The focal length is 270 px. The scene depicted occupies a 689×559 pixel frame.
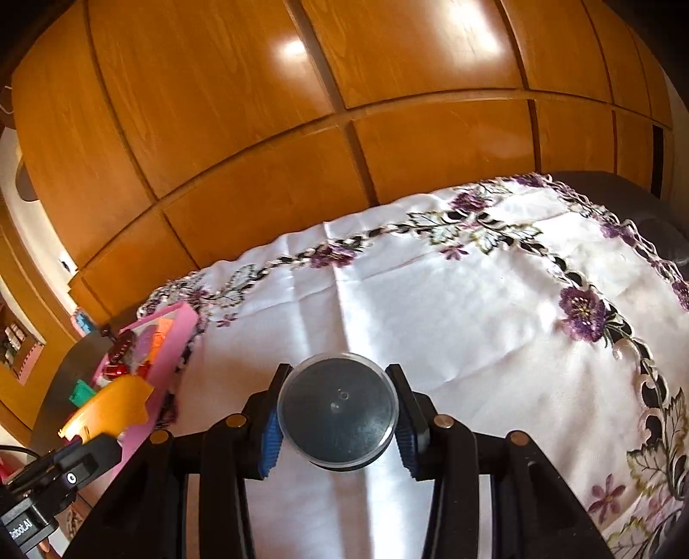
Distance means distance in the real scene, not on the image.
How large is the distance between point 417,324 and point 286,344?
0.372ft

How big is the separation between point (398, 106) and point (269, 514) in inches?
20.42

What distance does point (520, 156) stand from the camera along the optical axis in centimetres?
38.1

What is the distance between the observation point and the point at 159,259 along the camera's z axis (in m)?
0.480

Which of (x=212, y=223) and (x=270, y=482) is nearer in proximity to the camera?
(x=270, y=482)

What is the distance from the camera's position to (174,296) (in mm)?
402

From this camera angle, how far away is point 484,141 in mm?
371

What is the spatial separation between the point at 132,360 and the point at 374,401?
382 mm

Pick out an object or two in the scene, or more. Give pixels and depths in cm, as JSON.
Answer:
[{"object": "round dark lid", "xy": [337, 415], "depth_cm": 8.2}]

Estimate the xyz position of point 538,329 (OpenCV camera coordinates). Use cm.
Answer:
(15.1, 2.2, 15.8)

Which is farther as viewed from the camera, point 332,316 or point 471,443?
point 332,316

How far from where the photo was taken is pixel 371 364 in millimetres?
90

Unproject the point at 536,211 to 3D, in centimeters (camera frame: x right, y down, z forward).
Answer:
(26.1, -11.7, 26.3)

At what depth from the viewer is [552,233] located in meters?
0.224

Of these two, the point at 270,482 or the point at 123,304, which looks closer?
the point at 270,482

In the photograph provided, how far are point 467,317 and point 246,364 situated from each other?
193mm

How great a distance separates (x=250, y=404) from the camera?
86 millimetres

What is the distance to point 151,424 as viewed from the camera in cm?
18.7
